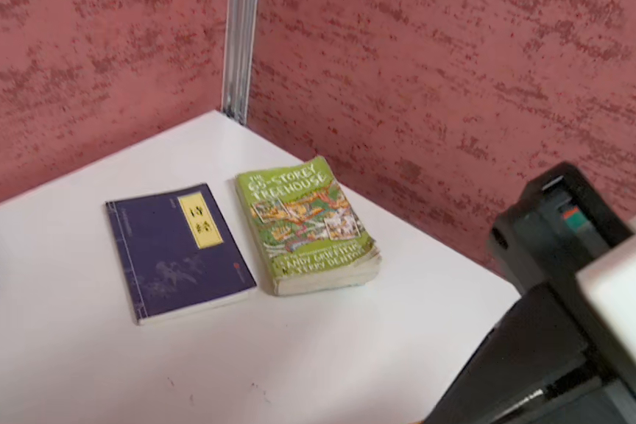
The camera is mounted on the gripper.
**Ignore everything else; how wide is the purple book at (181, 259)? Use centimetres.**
12.8 cm.

